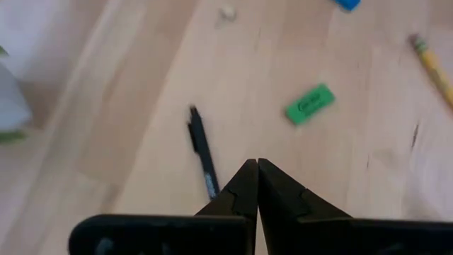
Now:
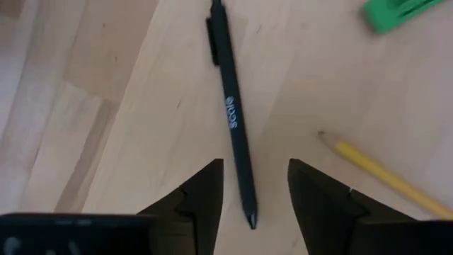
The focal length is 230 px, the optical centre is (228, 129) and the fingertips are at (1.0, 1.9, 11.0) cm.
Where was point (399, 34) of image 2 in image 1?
[309, 124]
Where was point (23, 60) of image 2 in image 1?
[43, 158]
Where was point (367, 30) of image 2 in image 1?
[289, 122]
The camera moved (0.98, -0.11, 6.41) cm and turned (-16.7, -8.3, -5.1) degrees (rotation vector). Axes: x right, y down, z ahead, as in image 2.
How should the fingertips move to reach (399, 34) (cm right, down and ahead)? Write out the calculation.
Same point in image 1: (309, 124)
Lens distortion: small
With the camera's turn undone = (309, 124) rotated by (16.7, 8.3, 5.1) degrees = (357, 62)
Disparity in x = 357 - 399 = -42 px
Pixels from centre = 357 - 228 = 129 px
Depth = (focal length · move right - pixels from centre · move ahead) / disparity = (230 · 0.98 - 129 · 6.41) / (-42) = (225.4 - 826.89) / (-42) = -601.49 / (-42) = 14.3 cm
Right of the camera ≈ 10.8 cm
Down from the camera ≈ -6.0 cm
Offset = (right, down, depth) - fingertips = (10.8, -6.0, 14.3) - (1.0, 1.9, 11.0) = (9.8, -7.9, 3.3) cm
Between the fingers? no
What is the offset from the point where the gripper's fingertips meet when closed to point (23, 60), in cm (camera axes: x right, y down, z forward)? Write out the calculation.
Same point in image 1: (43, 158)
Lens distortion: small
With the camera's turn undone = (43, 158) rotated by (16.7, 8.3, 5.1) degrees = (91, 77)
Disparity in x = 91 - 23 = 68 px
Pixels from centre = 91 - 228 = -137 px
Depth = (focal length · move right - pixels from centre · move ahead) / disparity = (230 · 0.98 - (-137) · 6.41) / 68 = (225.4 - (-878.17)) / 68 = 1103.57 / 68 = 16.2 cm
Right of the camera ≈ -14.6 cm
Down from the camera ≈ -4.9 cm
Offset = (right, down, depth) - fingertips = (-14.6, -4.9, 16.2) - (1.0, 1.9, 11.0) = (-15.6, -6.8, 5.2) cm
Between the fingers? no
